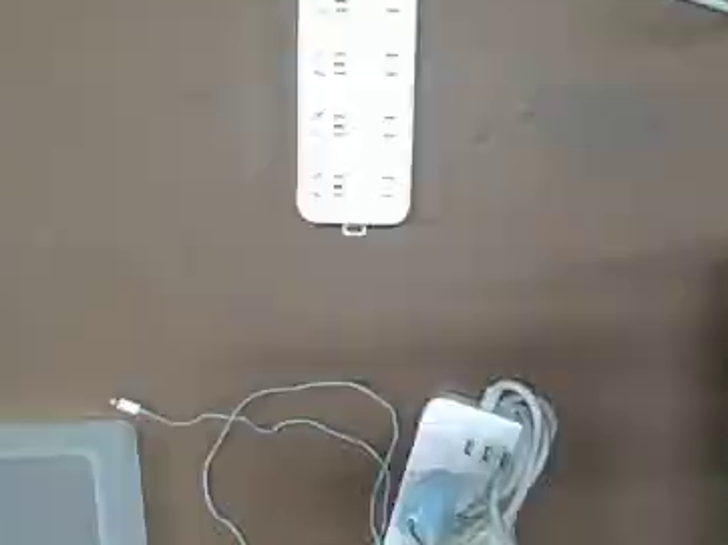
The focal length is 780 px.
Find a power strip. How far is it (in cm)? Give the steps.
Position in the image: (358, 67)
Edges: (298, 68), (415, 70)
Size in pixels = √((415 − 298)² + (70 − 68)²) = 117 px
Physical size ≈ 8.0 cm
Distance = focal length × physical size / size in pixels = 780 × 8.0 / 117 = 53.3 cm
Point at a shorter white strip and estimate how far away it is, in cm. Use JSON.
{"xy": [453, 511], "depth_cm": 57.0}
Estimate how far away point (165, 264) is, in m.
0.59
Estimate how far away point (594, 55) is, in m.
0.55
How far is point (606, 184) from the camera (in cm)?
56.6
